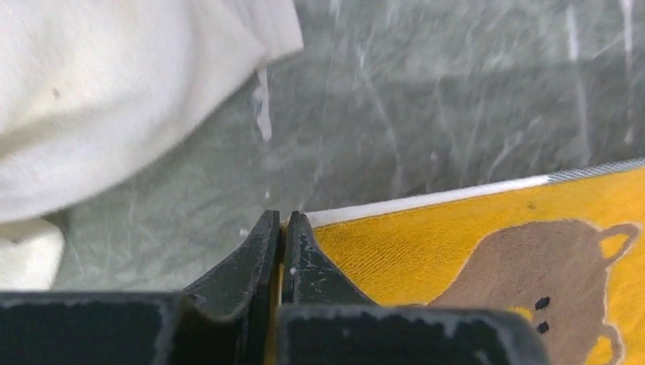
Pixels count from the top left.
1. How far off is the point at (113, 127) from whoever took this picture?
17.2 cm
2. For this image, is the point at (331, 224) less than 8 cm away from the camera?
no
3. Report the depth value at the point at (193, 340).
3.9 cm
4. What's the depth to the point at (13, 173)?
15.8 cm
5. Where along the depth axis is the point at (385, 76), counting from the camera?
23.2 cm
